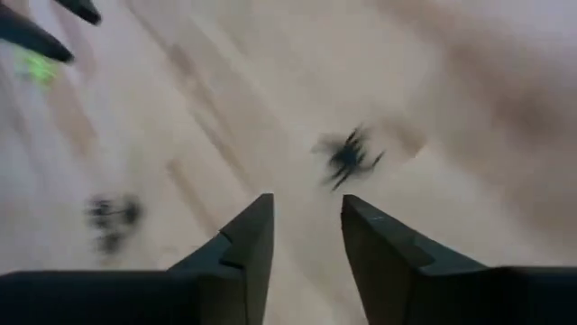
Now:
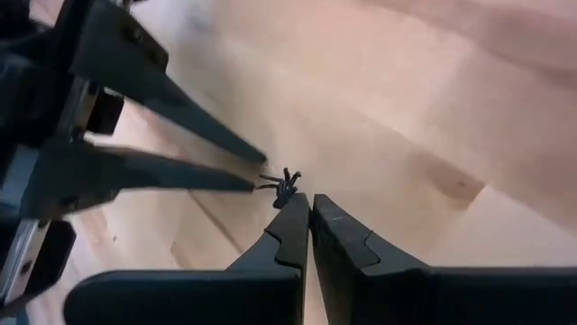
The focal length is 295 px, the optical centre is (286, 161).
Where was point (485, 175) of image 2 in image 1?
[427, 138]
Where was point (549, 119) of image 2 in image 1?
[469, 110]
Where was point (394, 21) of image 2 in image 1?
[395, 25]
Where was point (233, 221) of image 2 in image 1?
[234, 148]
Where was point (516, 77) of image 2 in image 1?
[458, 81]
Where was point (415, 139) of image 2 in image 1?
[389, 108]
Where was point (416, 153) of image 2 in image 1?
[388, 117]
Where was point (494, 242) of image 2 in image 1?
[422, 180]
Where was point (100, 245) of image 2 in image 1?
[82, 157]
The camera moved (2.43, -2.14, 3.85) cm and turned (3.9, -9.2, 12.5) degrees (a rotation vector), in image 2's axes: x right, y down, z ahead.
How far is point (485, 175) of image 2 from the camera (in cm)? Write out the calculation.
Match in image 1: (427, 138)
Lens distortion: small
With the camera's turn undone = (427, 138) rotated by (-3.9, 9.2, -12.5) degrees = (482, 119)
Shift in y = 119 − 175 = -56 px
Pixels from centre = 119 − 161 = -42 px
Depth = (focal length × move down − pixels from centre × move ahead) ÷ shift = (295 × (-2.14) − (-42) × 3.85) ÷ (-56) = (-631.3 − (-161.7)) ÷ (-56) = -469.6 ÷ (-56) = 8.4 cm
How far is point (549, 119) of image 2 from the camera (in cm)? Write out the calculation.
Match in image 1: (469, 110)
Lens distortion: small
With the camera's turn undone = (469, 110) rotated by (-3.9, 9.2, -12.5) degrees = (523, 78)
Shift in y = 78 − 119 = -41 px
Pixels from centre = 78 − 161 = -83 px
Depth = (focal length × move down − pixels from centre × move ahead) ÷ shift = (295 × (-2.14) − (-83) × 3.85) ÷ (-41) = (-631.3 − (-319.55)) ÷ (-41) = -311.75 ÷ (-41) = 7.6 cm
